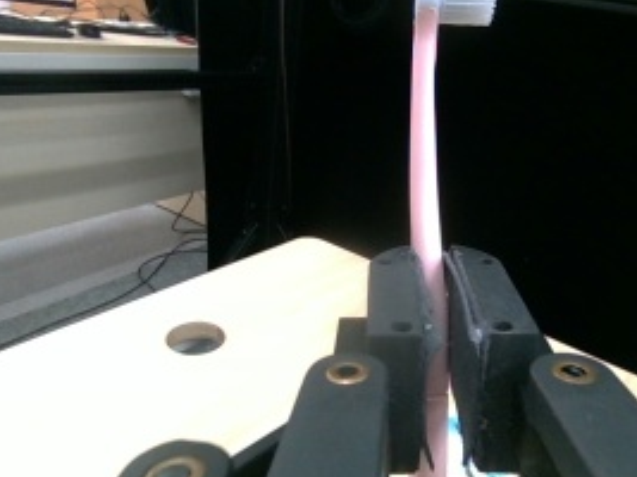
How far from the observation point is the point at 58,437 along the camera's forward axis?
0.353 meters

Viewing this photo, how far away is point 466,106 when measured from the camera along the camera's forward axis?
1.246 m

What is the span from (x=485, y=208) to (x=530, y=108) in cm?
26.0

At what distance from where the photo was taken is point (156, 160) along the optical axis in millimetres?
1655

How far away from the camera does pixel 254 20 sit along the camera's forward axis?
1.315m

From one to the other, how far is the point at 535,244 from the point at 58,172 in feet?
4.012

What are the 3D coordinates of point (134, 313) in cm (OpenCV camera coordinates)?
(-16.3, 6.8, 48.8)

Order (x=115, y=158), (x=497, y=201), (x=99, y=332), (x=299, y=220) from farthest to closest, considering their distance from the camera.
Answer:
(x=299, y=220)
(x=115, y=158)
(x=497, y=201)
(x=99, y=332)

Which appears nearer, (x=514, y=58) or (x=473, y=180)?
(x=514, y=58)

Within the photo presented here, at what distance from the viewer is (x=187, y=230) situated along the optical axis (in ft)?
6.900

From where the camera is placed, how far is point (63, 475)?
32.7cm

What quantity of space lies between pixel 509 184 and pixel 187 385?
1.005 meters

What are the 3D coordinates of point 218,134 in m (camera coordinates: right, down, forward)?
(-0.243, -0.258, 1.344)

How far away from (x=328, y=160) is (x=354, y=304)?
1047 mm

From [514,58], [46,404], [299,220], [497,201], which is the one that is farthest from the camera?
[299,220]

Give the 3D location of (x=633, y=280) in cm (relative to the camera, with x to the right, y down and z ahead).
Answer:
(69.4, 9.1, 105.9)

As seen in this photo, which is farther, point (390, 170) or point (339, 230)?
point (339, 230)

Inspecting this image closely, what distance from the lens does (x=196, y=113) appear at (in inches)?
66.82

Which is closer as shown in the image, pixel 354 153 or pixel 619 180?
pixel 619 180

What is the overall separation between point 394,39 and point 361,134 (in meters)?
0.265

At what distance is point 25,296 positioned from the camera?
158.0 cm

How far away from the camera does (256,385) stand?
414 mm

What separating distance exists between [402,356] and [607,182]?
116.8cm
